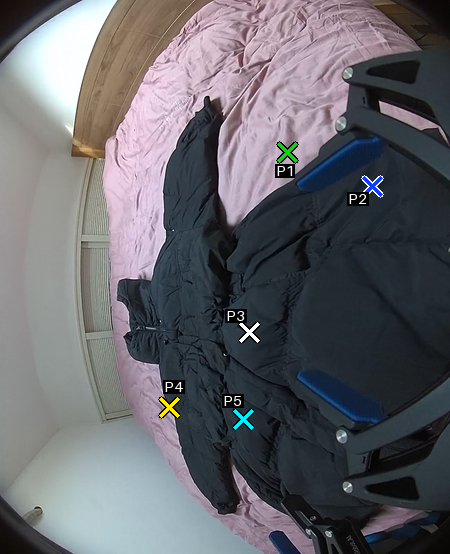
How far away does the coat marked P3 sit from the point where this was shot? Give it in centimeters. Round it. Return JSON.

{"result_cm": 25}

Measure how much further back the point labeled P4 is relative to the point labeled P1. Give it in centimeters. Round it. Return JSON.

{"result_cm": 36}

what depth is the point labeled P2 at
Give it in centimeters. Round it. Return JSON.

{"result_cm": 15}

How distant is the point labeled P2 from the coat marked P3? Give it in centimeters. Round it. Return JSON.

{"result_cm": 21}

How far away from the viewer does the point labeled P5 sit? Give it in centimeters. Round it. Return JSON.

{"result_cm": 26}

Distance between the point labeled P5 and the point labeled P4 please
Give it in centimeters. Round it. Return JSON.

{"result_cm": 51}

